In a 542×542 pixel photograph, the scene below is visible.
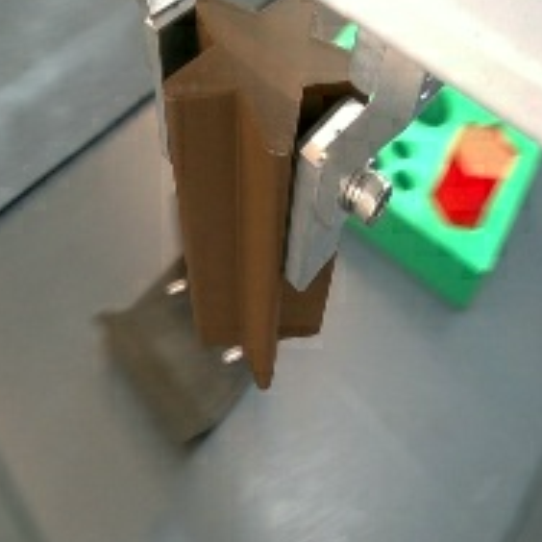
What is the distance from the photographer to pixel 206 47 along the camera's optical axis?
0.427ft

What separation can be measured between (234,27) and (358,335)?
333 millimetres

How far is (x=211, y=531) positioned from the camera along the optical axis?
347 mm

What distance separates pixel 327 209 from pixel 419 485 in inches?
12.69

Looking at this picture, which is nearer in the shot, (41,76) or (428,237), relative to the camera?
(428,237)

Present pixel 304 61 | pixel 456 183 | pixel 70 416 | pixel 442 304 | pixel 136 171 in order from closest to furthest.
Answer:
pixel 304 61, pixel 70 416, pixel 456 183, pixel 442 304, pixel 136 171

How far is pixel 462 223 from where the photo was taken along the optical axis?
0.43 metres

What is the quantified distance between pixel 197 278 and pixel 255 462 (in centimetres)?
25.3

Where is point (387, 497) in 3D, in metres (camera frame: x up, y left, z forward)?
(-0.137, -0.093, 0.371)

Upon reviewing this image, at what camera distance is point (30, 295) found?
16.59 inches

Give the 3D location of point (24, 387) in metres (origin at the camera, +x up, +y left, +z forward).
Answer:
(-0.079, 0.222, 0.382)

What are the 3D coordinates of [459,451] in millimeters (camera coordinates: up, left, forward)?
(-114, -157, 392)

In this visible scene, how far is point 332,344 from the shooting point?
426mm

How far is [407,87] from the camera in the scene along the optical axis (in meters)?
0.09

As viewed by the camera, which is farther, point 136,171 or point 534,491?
point 136,171

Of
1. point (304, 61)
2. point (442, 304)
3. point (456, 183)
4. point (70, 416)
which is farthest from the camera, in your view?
point (442, 304)

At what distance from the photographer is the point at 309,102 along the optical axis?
0.376 ft

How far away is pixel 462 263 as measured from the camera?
0.42 meters

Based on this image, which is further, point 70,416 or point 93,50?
point 93,50

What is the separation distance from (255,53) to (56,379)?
1.144ft

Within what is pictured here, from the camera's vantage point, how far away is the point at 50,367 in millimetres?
392

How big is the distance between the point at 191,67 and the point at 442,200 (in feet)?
1.17

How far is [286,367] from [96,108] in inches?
12.56
